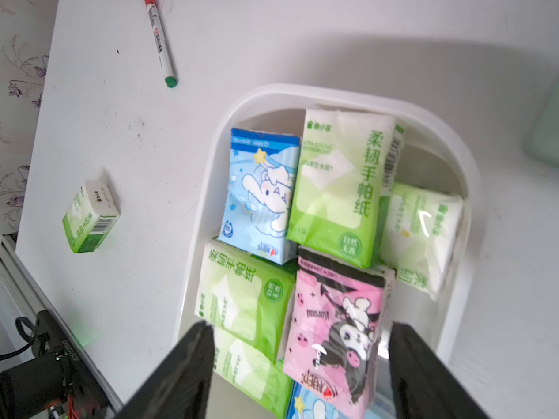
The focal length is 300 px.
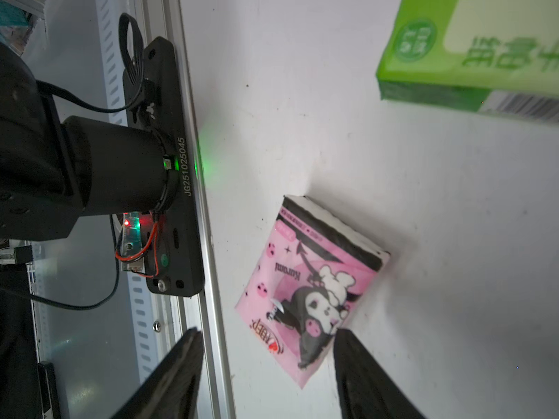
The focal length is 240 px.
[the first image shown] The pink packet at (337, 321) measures 49 mm across.
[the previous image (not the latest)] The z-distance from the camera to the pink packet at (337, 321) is 154 mm.
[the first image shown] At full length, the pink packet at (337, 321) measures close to 69 mm.
